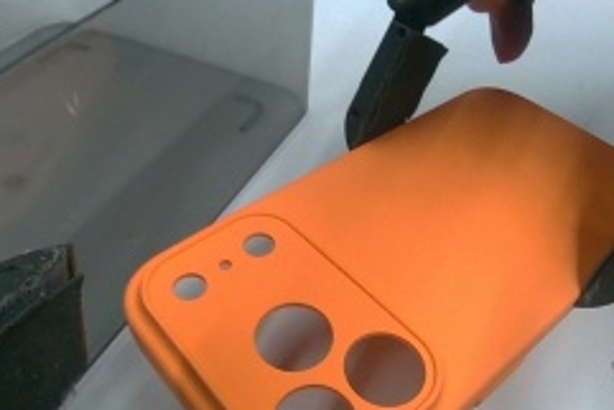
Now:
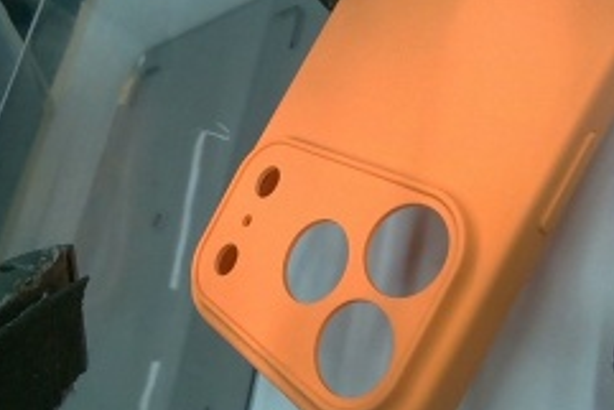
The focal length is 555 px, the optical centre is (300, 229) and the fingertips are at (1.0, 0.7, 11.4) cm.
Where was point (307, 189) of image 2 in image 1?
[300, 273]
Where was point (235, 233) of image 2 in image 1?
[208, 269]
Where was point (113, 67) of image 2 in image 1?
[30, 5]
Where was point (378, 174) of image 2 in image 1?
[374, 298]
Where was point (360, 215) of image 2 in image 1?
[350, 321]
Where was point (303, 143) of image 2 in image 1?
[304, 234]
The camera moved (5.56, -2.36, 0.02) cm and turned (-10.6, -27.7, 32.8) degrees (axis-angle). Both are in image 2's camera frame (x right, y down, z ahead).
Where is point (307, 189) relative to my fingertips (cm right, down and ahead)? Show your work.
Match in image 1: (300, 273)
Lens distortion: small
With the camera's turn undone = (300, 273) rotated by (10.6, 27.7, -32.8) degrees = (573, 81)
Disparity in x = 573 - 307 = 266 px
Pixels from centre = 573 - 300 = 273 px
Depth = (focal length * move right - pixels from centre * move ahead) / disparity = (555 * 5.56 - 273 * 0.02) / 266 = (3085.8 - 5.46) / 266 = 3080.34 / 266 = 11.6 cm
Right of the camera = (x - centre x) * depth / focal length = (307 - 300) * 11.6 / 555 = 0.1 cm
Down from the camera = (y - centre y) * depth / focal length = (189 - 229) * 11.6 / 555 = -0.8 cm
From the fingertips = (right, down, depth) - fingertips = (0.1, -0.8, 11.6) - (1.0, 0.7, 11.4) = (-0.9, -1.5, 0.2) cm
Is that point where the fingertips would close? maybe
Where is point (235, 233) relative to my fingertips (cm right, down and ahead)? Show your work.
Match in image 1: (208, 269)
Lens distortion: small
With the camera's turn undone = (208, 269) rotated by (10.6, 27.7, -32.8) degrees = (477, 136)
Disparity in x = 477 - 235 = 242 px
Pixels from centre = 477 - 300 = 177 px
Depth = (focal length * move right - pixels from centre * move ahead) / disparity = (555 * 5.56 - 177 * 0.02) / 242 = (3085.8 - 3.54) / 242 = 3082.26 / 242 = 12.7 cm
Right of the camera = (x - centre x) * depth / focal length = (235 - 300) * 12.7 / 555 = -1.5 cm
Down from the camera = (y - centre y) * depth / focal length = (233 - 229) * 12.7 / 555 = 0.1 cm
From the fingertips = (right, down, depth) - fingertips = (-1.5, 0.1, 12.7) - (1.0, 0.7, 11.4) = (-2.5, -0.6, 1.3) cm
Is that point where the fingertips would close? no
